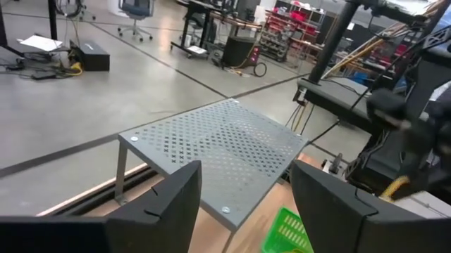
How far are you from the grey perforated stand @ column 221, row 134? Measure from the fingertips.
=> I'd put it at 11.7 in.
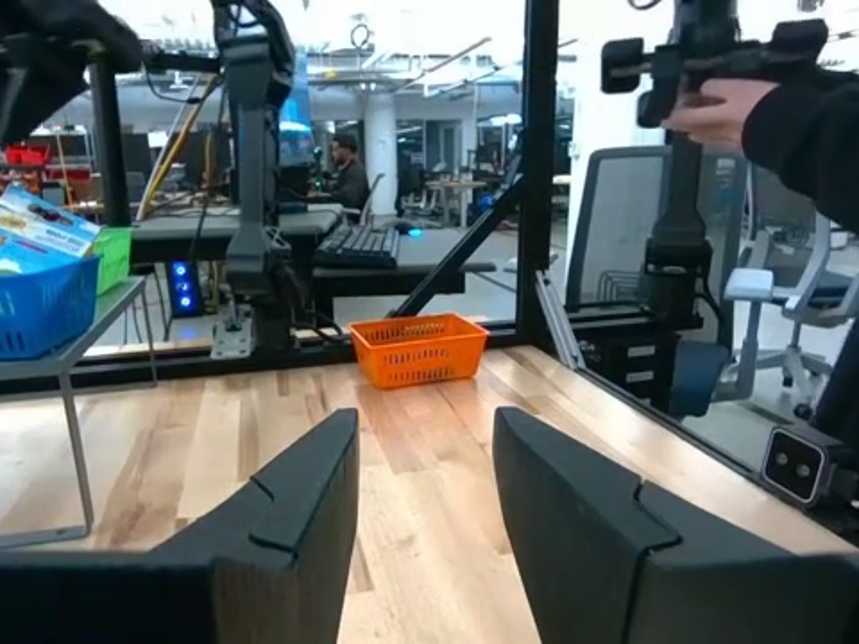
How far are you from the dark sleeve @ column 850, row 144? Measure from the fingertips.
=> I'd put it at 17.2 in.
